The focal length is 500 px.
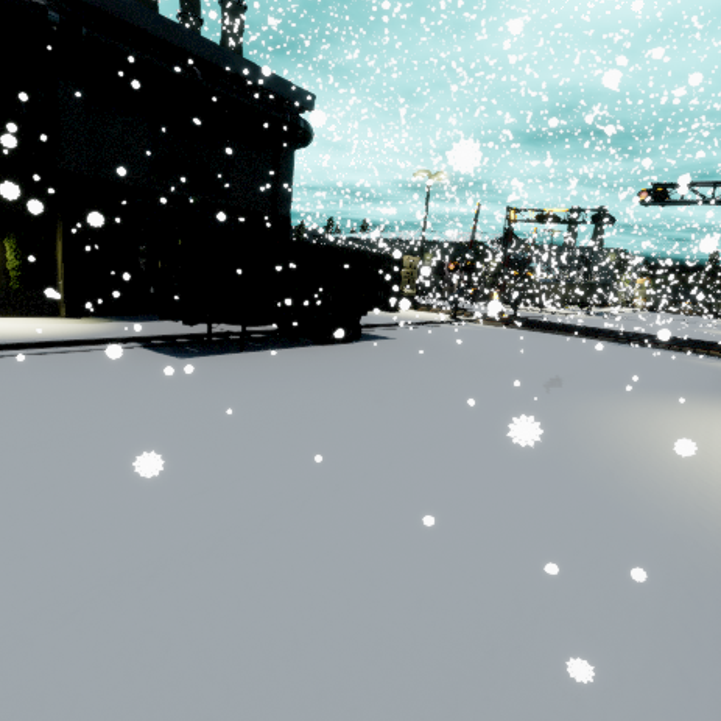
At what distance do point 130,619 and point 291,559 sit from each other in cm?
146

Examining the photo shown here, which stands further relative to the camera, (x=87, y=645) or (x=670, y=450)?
(x=670, y=450)

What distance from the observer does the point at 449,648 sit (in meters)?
3.68

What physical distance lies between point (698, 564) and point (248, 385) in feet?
29.2

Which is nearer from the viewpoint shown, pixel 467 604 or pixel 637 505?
pixel 467 604

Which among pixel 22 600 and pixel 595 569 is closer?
pixel 22 600

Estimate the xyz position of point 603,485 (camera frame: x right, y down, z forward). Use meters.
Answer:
(3.60, 1.86, 7.25)

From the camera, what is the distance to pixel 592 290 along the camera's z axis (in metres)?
68.1

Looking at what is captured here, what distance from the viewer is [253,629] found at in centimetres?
371

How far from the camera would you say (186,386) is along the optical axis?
425 inches

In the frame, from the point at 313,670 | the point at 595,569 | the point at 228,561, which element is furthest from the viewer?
the point at 595,569

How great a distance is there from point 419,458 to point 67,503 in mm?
4697

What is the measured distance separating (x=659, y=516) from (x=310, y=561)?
468cm

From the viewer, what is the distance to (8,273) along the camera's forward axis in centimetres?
1646

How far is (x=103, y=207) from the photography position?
61.0 ft

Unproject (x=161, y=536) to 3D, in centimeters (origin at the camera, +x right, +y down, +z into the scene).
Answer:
(-197, 175, 488)

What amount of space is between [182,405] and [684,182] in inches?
343

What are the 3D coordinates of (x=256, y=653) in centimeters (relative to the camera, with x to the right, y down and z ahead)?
(-74, 210, 348)

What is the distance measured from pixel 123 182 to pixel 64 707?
19.6 m

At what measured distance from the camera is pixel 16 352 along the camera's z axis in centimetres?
1236

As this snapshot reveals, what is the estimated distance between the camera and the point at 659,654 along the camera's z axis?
3804 mm

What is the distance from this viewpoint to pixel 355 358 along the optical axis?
16.3 metres

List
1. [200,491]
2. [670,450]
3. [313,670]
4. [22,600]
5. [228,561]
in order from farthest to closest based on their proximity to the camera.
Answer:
[670,450] → [200,491] → [228,561] → [22,600] → [313,670]
